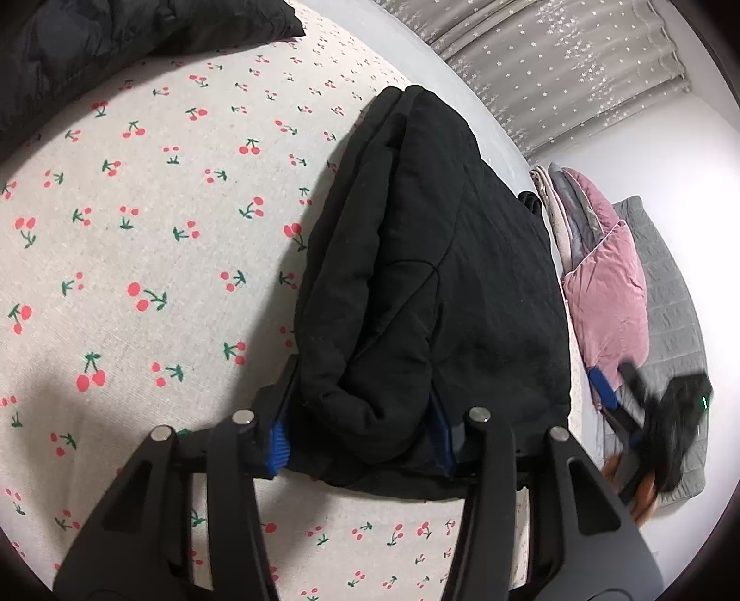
measured distance the bed at 152,239 to the spot at 390,268: 11.1 centimetres.
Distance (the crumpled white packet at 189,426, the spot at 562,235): Not in the image.
the spot at 359,205 distance from viewpoint: 12.9 centimetres.
straight-line distance the spot at 248,260 to the spot at 222,99: 12.7 centimetres.
